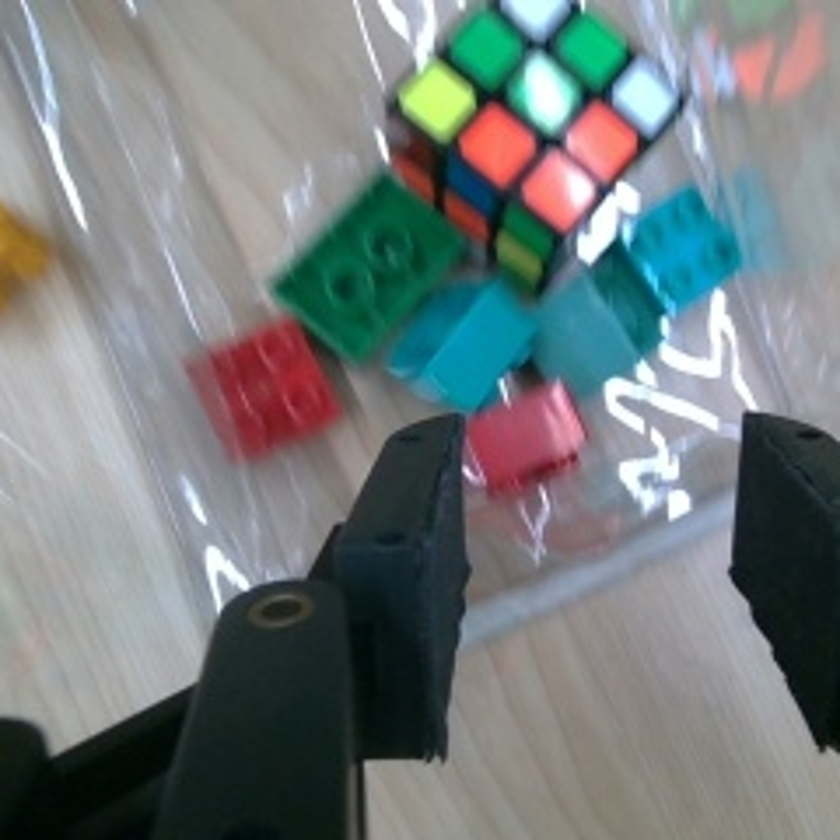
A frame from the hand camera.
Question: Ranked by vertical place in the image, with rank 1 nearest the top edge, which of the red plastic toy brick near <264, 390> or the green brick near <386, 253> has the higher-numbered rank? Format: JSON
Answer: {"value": "the red plastic toy brick"}

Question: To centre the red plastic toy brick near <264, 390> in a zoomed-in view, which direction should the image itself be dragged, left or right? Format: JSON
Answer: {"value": "right"}

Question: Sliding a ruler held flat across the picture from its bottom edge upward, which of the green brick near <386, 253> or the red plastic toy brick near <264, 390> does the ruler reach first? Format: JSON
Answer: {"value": "the red plastic toy brick"}

